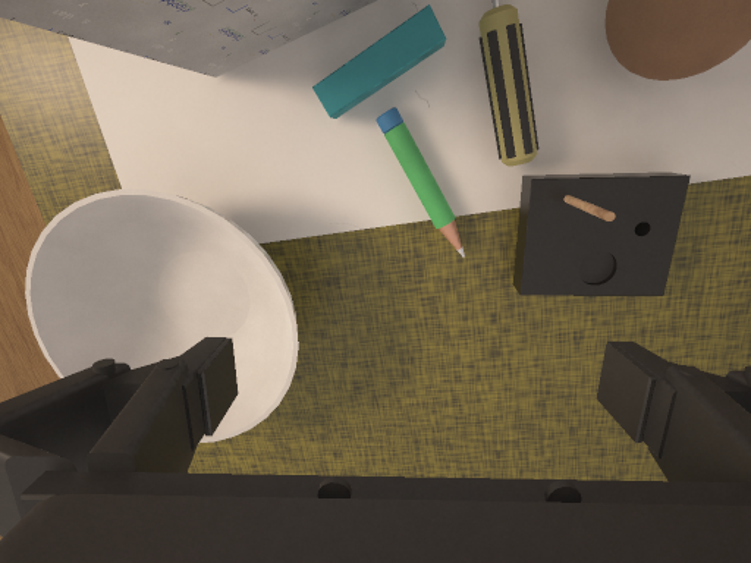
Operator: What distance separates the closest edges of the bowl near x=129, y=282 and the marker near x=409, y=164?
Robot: 0.094 meters
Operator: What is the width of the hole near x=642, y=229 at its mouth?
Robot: 0.008 meters
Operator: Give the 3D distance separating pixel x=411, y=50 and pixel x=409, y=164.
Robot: 0.058 meters
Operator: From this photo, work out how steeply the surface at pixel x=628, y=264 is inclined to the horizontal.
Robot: 0°
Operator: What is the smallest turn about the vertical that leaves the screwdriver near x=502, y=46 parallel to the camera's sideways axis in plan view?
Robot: 75°
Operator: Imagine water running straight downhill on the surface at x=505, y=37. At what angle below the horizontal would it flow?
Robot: 7°
